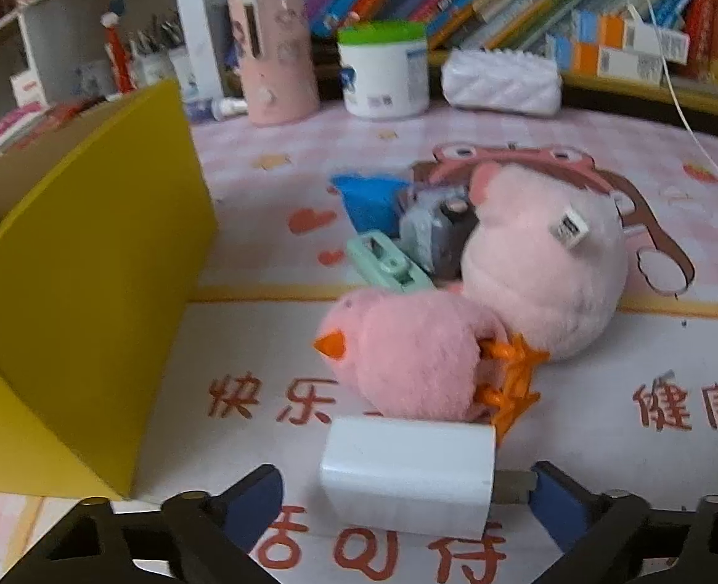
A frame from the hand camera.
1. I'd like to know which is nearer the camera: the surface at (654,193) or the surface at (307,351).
surface at (307,351)
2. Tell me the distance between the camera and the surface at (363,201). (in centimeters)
26.2
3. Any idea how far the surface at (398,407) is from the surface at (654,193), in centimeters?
30.0
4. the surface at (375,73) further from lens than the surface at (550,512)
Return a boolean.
true
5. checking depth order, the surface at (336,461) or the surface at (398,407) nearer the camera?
surface at (336,461)
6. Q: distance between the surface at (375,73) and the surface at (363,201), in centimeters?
23.7
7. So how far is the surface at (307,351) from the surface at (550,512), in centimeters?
14.1
